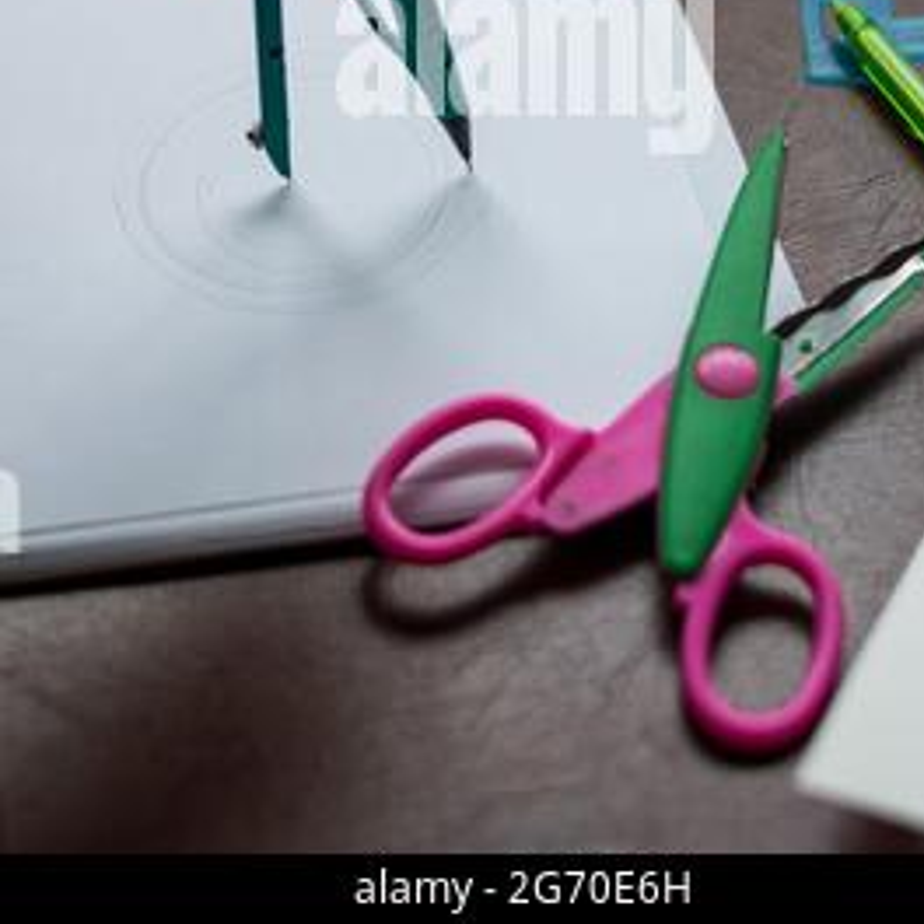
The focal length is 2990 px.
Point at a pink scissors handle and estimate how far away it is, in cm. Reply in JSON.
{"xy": [705, 635], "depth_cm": 65.7}
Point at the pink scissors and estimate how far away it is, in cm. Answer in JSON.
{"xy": [631, 481], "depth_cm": 68.0}
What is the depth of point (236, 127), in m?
0.793
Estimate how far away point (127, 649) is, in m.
0.671
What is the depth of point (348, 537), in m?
0.689
